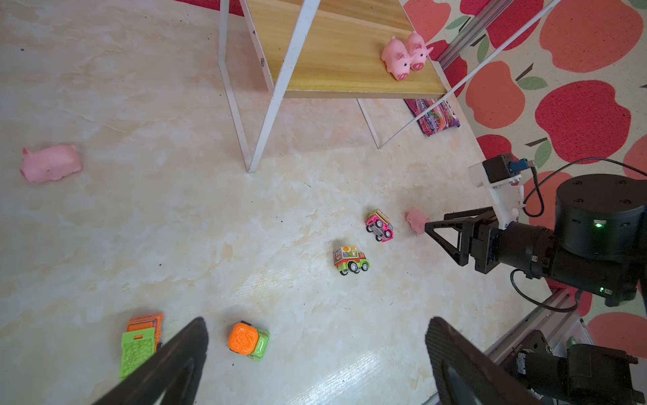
What is the distance between the camera and pixel (369, 250) (cm)? Digits only.
=> 39.3
Checking: how far is pixel (462, 68) from my camera right now (cm)? Digits only.
=> 75.1
Tell me the distance between the camera and pixel (500, 319). Use cm. Digits only.
=> 46.5
Is the gap between the camera and pixel (109, 260) smaller than 11 centimeters? (Y/N)
=> N
is the camera less than 11 centimeters away from pixel (459, 363)
(Y/N)
=> Y
Pick the nearer of pixel (358, 382) and pixel (134, 346).
=> pixel (134, 346)
how far away is pixel (500, 319) from pixel (462, 68)
Use cm. Digits only.
=> 70.3
